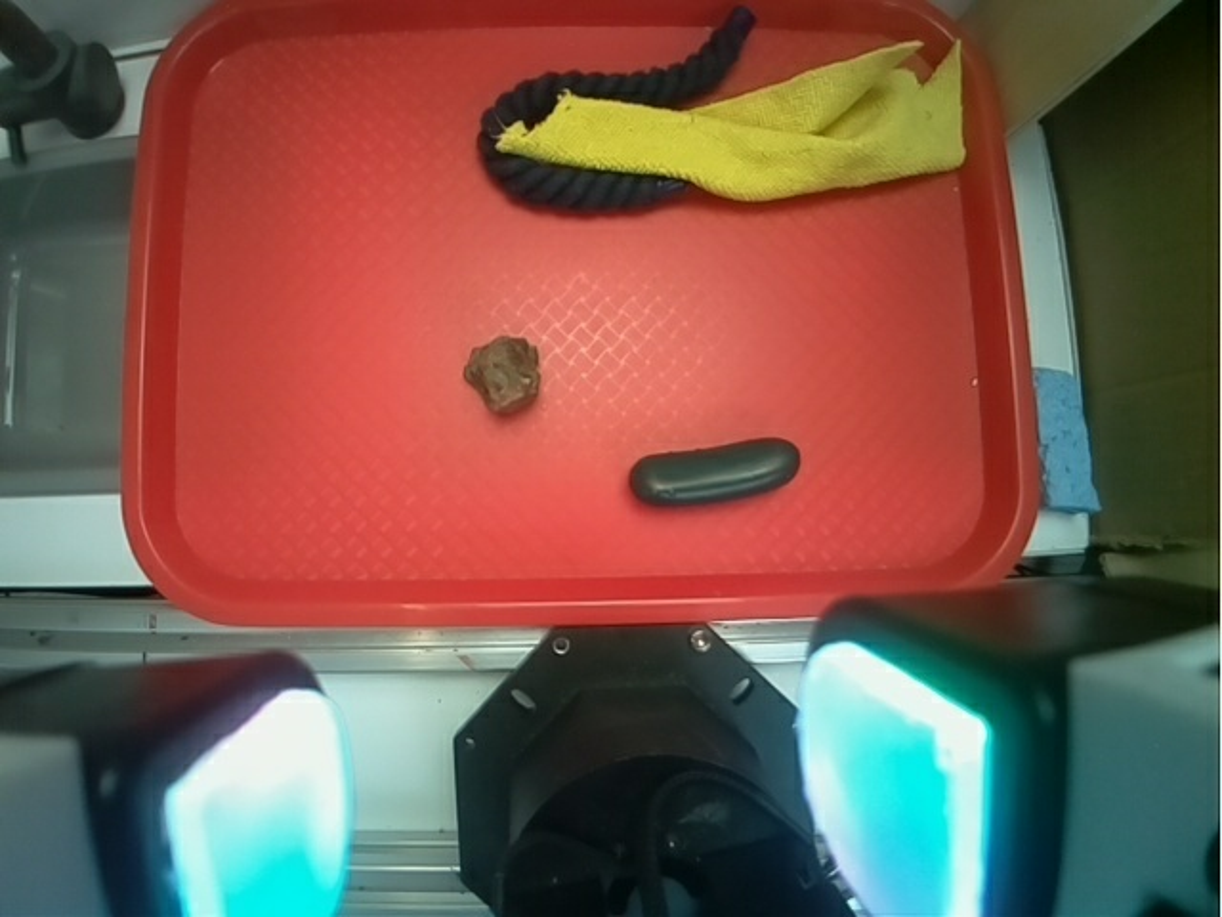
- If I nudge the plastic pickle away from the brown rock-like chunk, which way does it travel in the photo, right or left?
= right
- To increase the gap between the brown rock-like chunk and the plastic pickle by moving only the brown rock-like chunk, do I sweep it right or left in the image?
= left
